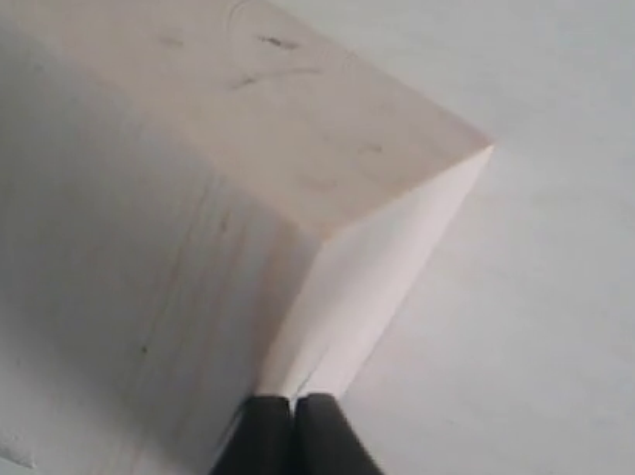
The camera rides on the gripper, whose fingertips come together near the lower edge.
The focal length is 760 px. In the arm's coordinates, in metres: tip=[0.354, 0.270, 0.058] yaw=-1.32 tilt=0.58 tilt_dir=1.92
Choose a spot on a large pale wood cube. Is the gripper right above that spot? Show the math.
Large pale wood cube: pixel (180, 208)
Going straight down, the gripper lands at: (461, 278)
Error right in the image ≈ -0.018 m
Error up in the image ≈ 0.038 m
Image right, in the arm's axes = (cos(yaw), sin(yaw)) = (cos(-1.32), sin(-1.32)) = (0.248, -0.969)
Image up, in the arm's axes = (-sin(yaw), cos(yaw)) = (0.969, 0.248)
Move = error right × image right + error up × image up = -0.018 × (0.248, -0.969) + 0.038 × (0.969, 0.248) = (0.032, 0.027) m
Target = tip + move = (0.354, 0.270) + (0.032, 0.027) = (0.386, 0.297) m
Distance to move = √(0.032² + 0.027²) = 0.042 m
Lined up (within 0.02 m)? 0.042 ≥ 0.02, so no
